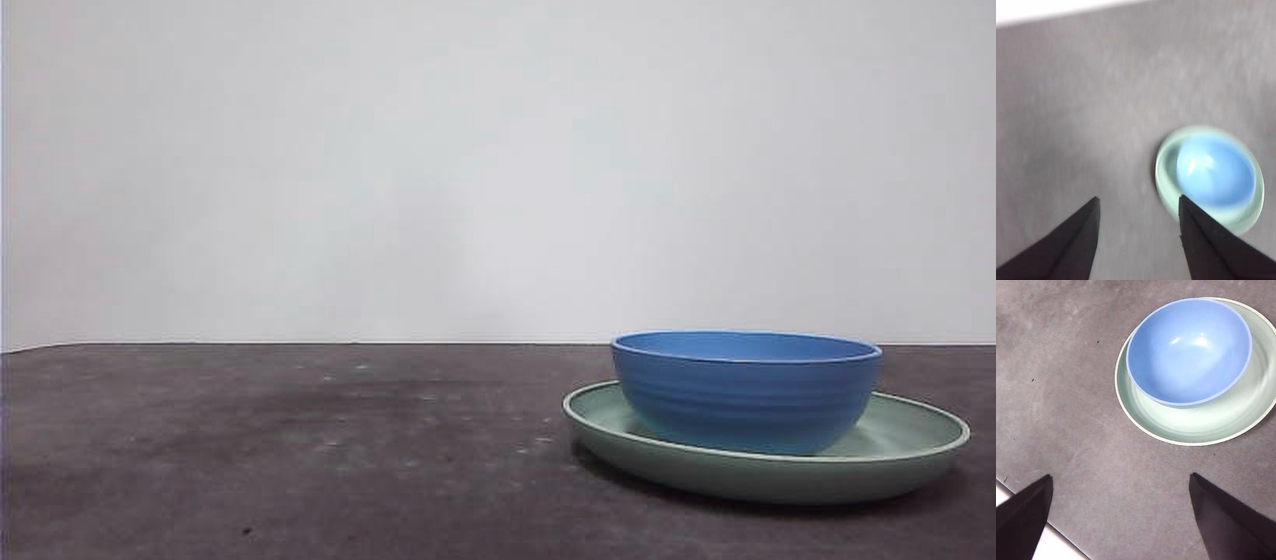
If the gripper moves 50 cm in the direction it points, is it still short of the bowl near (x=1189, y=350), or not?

no

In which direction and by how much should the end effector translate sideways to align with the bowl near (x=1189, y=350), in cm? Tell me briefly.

Looks like 9 cm to the right.

